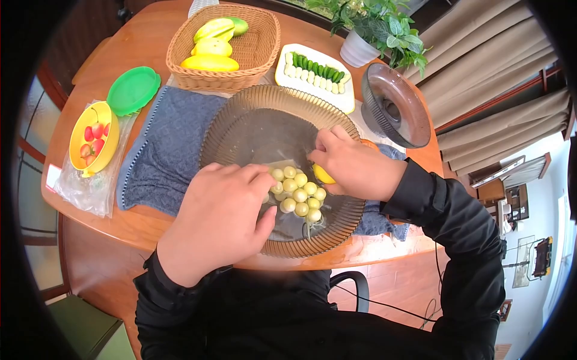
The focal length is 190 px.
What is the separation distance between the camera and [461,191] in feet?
0.628

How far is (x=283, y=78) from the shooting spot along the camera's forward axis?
368 mm

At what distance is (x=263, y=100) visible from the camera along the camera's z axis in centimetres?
30.2

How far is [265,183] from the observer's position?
212 millimetres

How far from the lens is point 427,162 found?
1.882 ft

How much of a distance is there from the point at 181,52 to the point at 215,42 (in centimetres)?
7.7

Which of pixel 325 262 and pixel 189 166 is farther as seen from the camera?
pixel 325 262

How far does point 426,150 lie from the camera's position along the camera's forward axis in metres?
0.590

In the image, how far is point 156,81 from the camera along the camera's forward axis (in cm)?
24.9

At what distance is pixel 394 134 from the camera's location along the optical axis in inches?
14.17

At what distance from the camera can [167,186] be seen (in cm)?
23.5

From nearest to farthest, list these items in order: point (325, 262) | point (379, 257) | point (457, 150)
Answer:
point (325, 262) → point (379, 257) → point (457, 150)

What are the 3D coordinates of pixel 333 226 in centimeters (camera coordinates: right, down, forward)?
(5.4, 8.0, 29.0)

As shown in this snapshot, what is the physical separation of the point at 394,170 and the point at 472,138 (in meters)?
2.133

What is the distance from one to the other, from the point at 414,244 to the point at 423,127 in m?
0.345

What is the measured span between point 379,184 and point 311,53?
1.305ft

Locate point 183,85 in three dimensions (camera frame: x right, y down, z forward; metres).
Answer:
(-0.223, -0.176, 0.270)

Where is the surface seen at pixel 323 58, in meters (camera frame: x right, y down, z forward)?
(0.062, -0.325, 0.426)

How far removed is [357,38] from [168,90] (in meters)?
0.504

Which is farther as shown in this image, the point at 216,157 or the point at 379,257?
the point at 379,257

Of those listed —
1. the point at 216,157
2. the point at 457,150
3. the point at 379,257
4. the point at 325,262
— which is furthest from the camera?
the point at 457,150

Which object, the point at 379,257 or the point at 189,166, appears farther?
the point at 379,257

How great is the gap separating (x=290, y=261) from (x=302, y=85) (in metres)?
0.372
